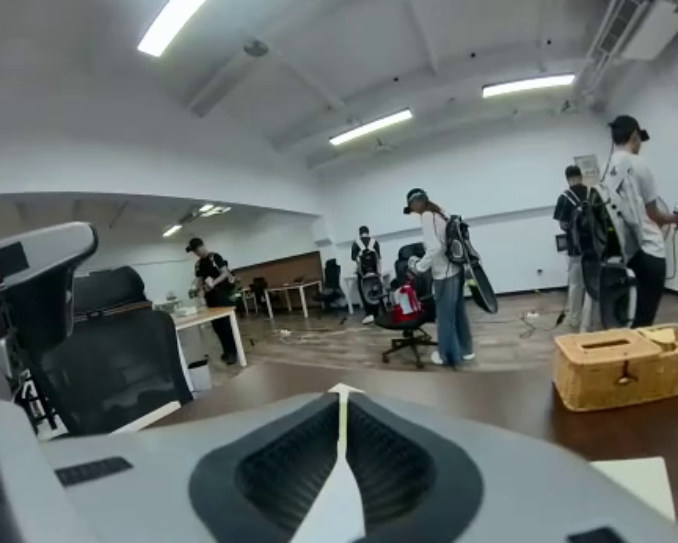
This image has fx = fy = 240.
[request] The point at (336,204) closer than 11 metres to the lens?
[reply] Yes.
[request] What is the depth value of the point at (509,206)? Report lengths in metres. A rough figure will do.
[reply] 3.3 metres.
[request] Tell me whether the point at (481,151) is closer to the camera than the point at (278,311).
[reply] Yes.
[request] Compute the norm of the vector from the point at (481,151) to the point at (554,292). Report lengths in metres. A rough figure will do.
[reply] 2.7 metres.
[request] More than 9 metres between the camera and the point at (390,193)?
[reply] No.
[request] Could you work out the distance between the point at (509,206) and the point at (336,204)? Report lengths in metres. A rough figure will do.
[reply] 3.3 metres.
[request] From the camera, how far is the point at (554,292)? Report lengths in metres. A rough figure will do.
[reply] 3.1 metres.
